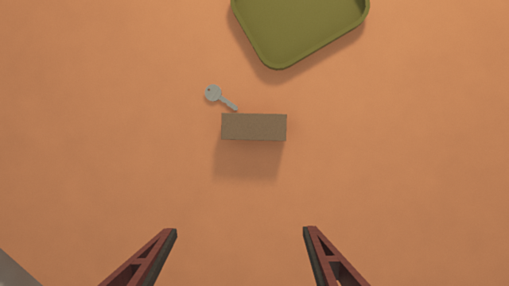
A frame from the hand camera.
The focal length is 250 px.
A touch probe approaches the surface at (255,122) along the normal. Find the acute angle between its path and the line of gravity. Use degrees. 0 deg
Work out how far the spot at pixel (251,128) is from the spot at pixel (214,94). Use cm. 8.3 centimeters
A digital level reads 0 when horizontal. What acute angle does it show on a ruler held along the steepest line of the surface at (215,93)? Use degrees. 0 deg
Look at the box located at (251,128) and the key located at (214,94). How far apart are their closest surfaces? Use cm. 0.6 centimeters
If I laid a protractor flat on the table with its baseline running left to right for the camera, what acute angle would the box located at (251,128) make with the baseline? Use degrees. 2 deg
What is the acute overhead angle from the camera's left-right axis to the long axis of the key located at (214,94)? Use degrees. 44 deg
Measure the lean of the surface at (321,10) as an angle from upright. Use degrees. 90 deg
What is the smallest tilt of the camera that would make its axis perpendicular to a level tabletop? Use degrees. 4 deg
